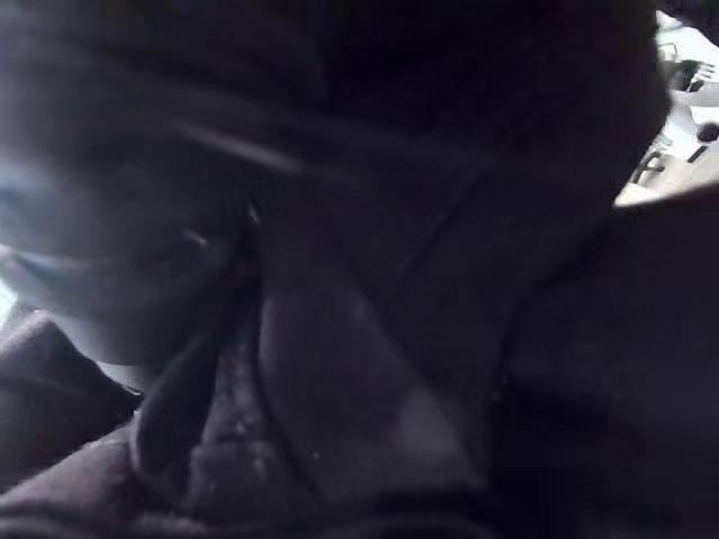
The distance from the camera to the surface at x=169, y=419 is 62 millimeters.
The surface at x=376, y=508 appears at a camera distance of 49 millimeters.
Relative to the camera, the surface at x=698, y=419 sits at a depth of 67 millimeters.
